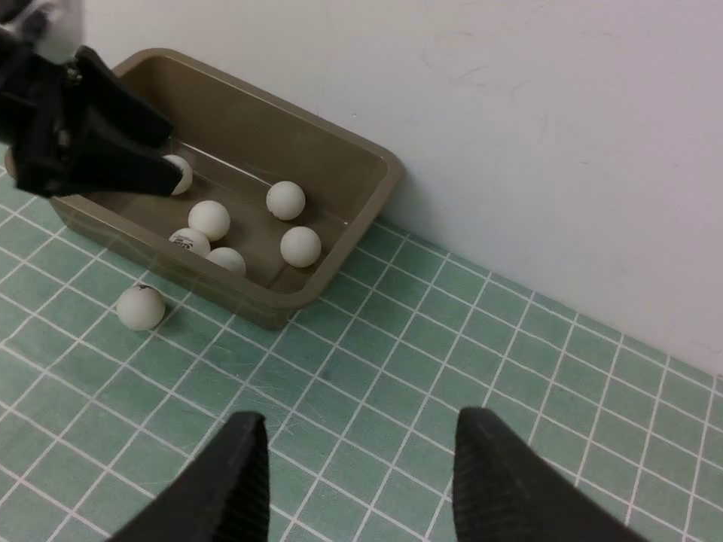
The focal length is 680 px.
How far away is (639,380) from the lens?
0.67 m

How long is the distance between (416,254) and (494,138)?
0.515ft

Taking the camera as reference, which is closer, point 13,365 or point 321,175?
point 13,365

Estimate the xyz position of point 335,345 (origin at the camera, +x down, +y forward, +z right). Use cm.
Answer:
(6.9, 63.0, -2.4)

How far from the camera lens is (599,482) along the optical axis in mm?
593

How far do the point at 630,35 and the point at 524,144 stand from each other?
0.13m

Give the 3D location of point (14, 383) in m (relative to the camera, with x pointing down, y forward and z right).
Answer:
(0.091, 0.547, -0.281)

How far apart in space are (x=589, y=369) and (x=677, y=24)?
323 millimetres

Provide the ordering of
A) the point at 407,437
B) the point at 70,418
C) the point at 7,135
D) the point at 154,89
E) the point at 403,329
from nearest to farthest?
1. the point at 7,135
2. the point at 70,418
3. the point at 407,437
4. the point at 403,329
5. the point at 154,89

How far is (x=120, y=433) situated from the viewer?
1.763ft

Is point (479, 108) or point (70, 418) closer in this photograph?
point (70, 418)

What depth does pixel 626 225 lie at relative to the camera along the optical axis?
0.62 meters

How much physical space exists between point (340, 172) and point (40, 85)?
361 millimetres

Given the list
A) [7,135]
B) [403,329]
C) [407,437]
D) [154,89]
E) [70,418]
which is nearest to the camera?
[7,135]

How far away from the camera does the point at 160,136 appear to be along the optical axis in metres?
0.45

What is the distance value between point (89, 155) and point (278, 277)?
0.974ft

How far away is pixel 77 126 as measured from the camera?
38.1 cm

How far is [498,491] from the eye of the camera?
0.296ft

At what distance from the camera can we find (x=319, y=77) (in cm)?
65.4

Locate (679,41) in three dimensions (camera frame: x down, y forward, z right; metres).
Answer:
(-0.162, 0.493, 0.223)

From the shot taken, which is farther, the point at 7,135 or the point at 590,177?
the point at 590,177

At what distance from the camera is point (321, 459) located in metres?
0.56

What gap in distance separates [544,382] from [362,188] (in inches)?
10.17
